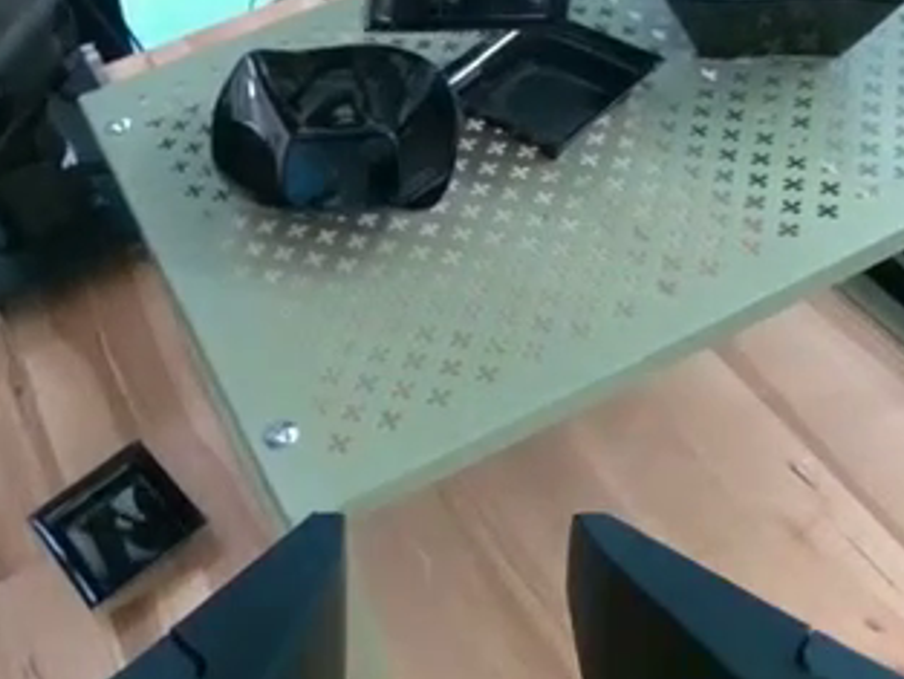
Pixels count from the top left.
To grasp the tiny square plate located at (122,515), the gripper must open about 62 mm.
